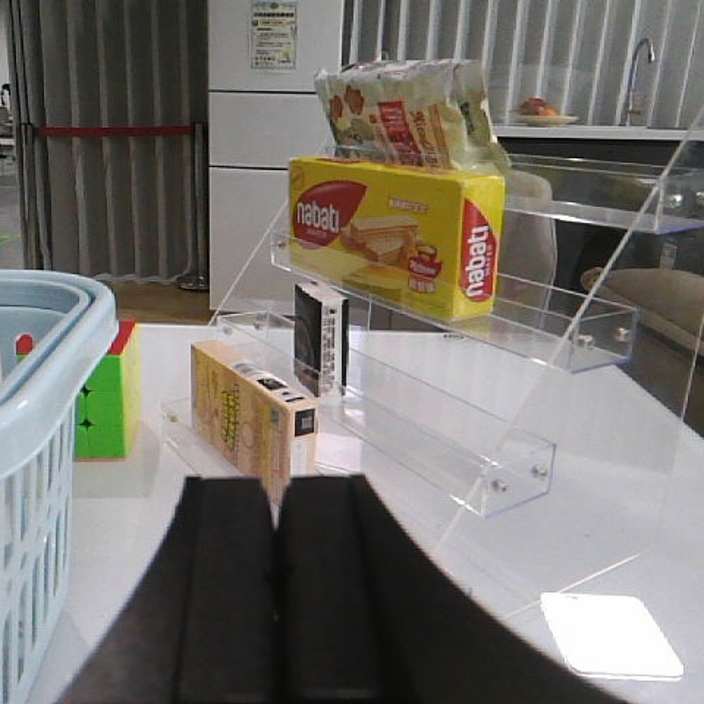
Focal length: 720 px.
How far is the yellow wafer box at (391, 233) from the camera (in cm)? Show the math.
Physical size ≈ 9.2 cm
Endpoints: (385, 298), (399, 165)
Size in pixels = sqrt((399 - 385)^2 + (298 - 165)^2) = 134 px
Distance = focal length * physical size / size in pixels = 720 * 9.2 / 134 = 49.4 cm
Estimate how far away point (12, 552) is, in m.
0.29
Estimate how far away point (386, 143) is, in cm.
51.5
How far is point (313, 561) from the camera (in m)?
0.09
